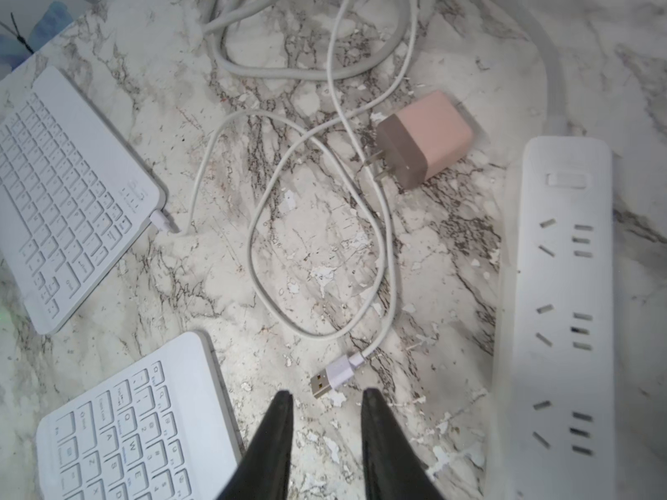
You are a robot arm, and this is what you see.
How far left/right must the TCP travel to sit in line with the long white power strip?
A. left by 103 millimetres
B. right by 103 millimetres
B. right by 103 millimetres
